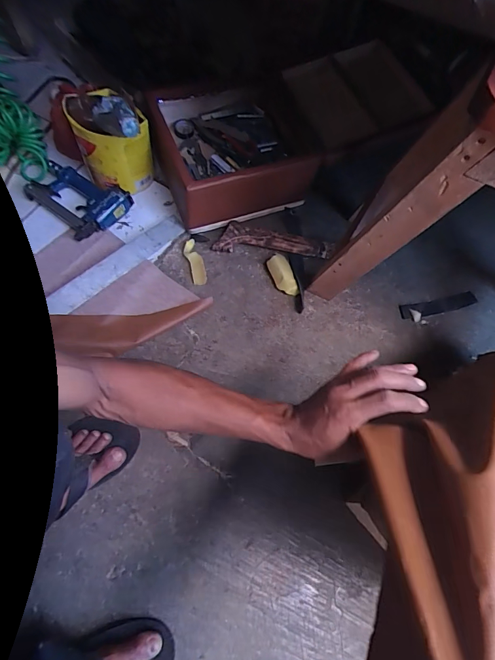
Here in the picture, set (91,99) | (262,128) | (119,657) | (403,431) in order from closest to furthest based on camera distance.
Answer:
(403,431) < (119,657) < (91,99) < (262,128)

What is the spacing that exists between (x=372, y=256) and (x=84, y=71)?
81.9cm

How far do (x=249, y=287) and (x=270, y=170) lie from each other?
0.230 meters

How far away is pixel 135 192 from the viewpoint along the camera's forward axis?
800 mm

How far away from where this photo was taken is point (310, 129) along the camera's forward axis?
777 mm

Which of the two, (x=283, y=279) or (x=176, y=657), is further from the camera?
(x=283, y=279)

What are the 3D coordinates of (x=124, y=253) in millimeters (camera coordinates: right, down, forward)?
(-244, -153, 753)

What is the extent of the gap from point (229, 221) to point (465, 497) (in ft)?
2.178

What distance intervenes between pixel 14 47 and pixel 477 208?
44.95 inches

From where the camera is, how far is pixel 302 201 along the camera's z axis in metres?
0.851

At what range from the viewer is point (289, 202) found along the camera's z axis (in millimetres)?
841

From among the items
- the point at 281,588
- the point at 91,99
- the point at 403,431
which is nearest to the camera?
the point at 403,431

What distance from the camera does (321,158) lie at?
0.740 m

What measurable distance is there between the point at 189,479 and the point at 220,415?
25.6 centimetres

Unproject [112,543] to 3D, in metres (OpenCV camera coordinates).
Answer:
(-0.207, 0.328, 0.591)

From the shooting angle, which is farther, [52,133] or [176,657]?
[52,133]

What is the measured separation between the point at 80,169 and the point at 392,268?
0.709m

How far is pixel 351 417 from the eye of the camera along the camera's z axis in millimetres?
389

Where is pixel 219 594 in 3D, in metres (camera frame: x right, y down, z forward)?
(-0.042, 0.397, 0.574)

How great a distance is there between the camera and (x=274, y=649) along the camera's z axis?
1.830 feet

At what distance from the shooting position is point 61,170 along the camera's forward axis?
0.783 meters

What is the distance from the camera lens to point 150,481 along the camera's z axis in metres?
0.628
